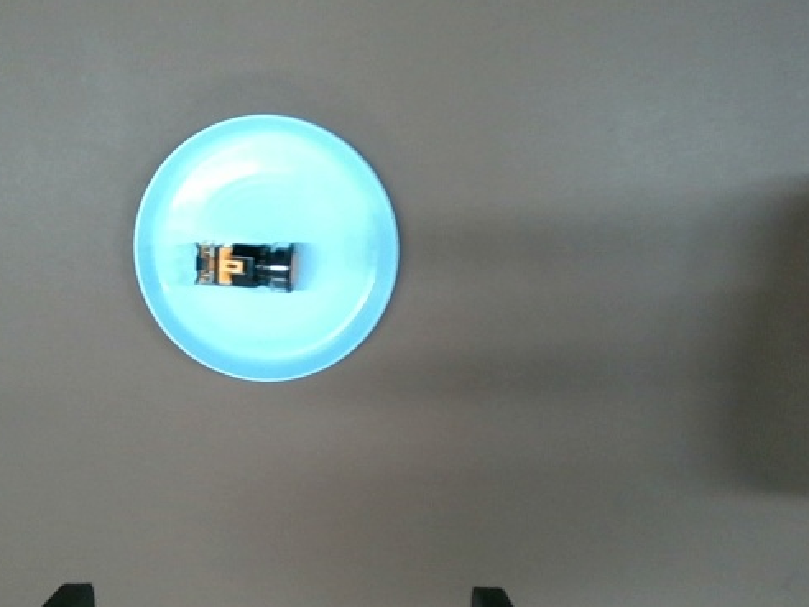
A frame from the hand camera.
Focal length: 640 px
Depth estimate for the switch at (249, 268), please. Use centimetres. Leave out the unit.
43.2
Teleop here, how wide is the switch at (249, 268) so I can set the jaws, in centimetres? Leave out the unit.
2.8
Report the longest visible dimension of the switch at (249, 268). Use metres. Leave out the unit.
0.065
